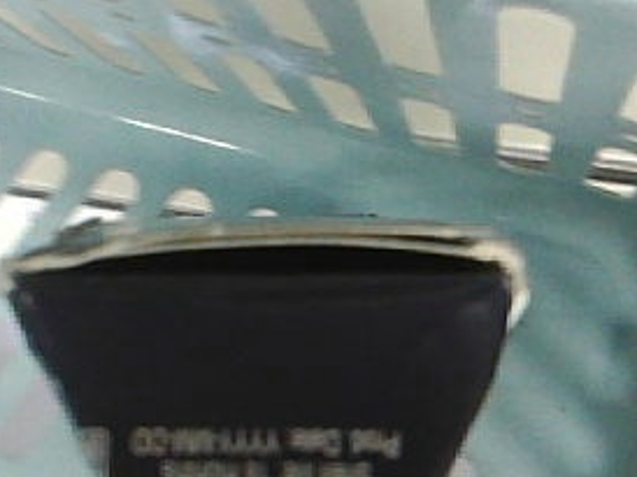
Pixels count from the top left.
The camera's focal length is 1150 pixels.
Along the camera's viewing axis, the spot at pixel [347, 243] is 0.09 meters out.
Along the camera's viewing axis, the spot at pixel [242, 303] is 0.08 meters out.
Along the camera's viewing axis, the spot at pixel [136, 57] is 0.25 meters out.
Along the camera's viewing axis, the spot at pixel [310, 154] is 0.27 meters out.
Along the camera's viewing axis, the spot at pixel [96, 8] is 0.20 meters out.
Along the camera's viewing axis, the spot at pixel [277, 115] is 0.26 meters out.
